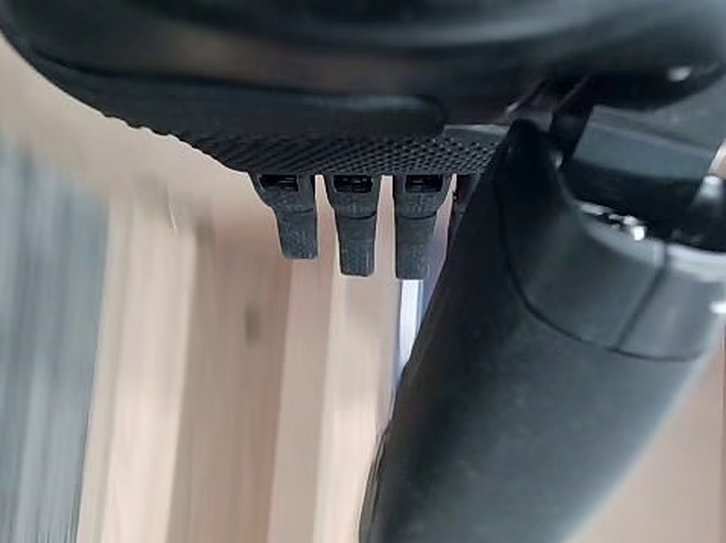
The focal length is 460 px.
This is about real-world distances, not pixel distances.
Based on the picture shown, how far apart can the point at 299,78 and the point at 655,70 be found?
0.043 metres

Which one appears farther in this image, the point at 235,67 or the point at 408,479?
the point at 408,479

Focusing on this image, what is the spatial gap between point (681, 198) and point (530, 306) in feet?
0.076

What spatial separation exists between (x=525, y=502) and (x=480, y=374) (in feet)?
0.080

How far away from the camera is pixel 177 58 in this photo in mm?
61

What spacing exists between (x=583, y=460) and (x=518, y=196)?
1.55 inches

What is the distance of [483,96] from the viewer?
0.197ft

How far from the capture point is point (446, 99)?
0.205 feet

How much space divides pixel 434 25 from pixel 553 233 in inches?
1.10

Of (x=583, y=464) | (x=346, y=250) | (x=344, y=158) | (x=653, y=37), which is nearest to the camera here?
(x=653, y=37)

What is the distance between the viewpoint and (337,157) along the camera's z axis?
8.6 centimetres

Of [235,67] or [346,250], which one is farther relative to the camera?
[346,250]

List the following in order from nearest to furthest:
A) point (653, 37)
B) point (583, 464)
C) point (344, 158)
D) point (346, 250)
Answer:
1. point (653, 37)
2. point (583, 464)
3. point (344, 158)
4. point (346, 250)

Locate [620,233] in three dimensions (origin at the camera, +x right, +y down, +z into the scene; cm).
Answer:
(3.0, -0.4, 5.2)

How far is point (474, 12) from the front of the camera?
4.9 centimetres

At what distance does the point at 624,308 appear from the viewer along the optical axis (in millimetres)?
53

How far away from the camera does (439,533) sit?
8.3 centimetres

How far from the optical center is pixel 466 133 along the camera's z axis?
0.073m

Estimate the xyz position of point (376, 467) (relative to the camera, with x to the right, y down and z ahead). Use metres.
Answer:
(0.003, 0.045, 0.107)

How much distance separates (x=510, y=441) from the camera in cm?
6.8

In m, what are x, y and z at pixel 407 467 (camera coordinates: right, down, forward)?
(0.008, 0.035, 0.083)

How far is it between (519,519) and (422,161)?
0.063 meters

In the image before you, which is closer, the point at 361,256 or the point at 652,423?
the point at 652,423
